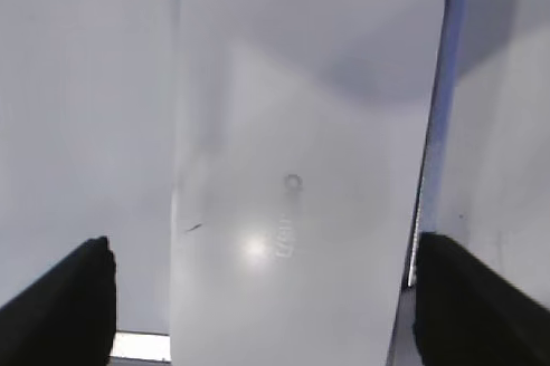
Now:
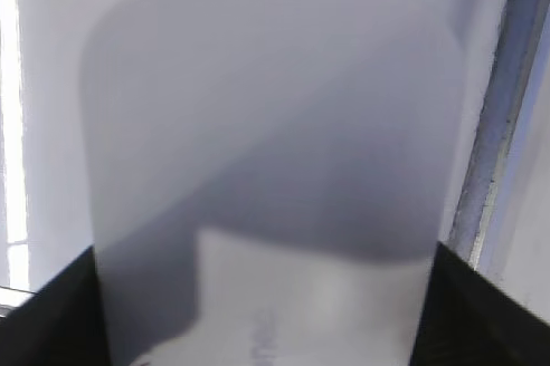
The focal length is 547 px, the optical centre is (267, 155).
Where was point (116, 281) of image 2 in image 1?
moved
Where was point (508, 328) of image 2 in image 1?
on the gripper
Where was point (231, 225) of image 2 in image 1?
out of view
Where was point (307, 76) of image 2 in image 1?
out of view
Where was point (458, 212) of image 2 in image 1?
hidden
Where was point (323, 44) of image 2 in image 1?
out of view
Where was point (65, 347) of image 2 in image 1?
on the gripper
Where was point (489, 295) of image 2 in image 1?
on the gripper
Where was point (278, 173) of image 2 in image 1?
out of view
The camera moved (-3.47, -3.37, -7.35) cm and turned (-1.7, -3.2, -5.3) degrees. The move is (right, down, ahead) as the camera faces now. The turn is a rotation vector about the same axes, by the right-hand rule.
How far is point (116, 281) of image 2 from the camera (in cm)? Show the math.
Match in image 1: it moved, so can't triangulate
Estimated depth ~ 10.0 cm
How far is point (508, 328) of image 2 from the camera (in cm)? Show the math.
Match in image 1: it moves with the camera, so can't triangulate
Estimated depth ~ 8.1 cm
